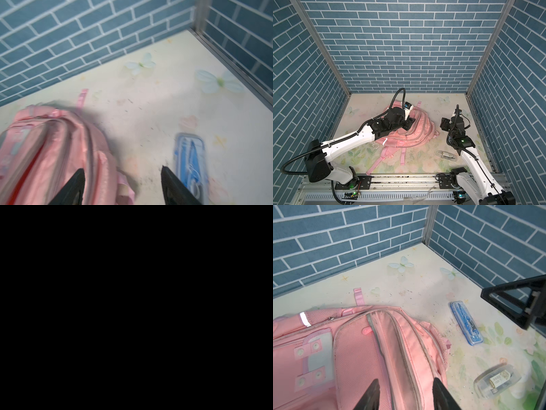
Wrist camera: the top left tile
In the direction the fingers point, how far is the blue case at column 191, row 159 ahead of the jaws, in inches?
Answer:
Looks like 4.1 inches.
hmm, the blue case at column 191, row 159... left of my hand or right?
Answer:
right
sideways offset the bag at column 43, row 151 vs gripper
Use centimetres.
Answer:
Roughly 15.4 centimetres to the left.
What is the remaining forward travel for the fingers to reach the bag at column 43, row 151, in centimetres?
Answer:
10.9 centimetres from the fingertips.
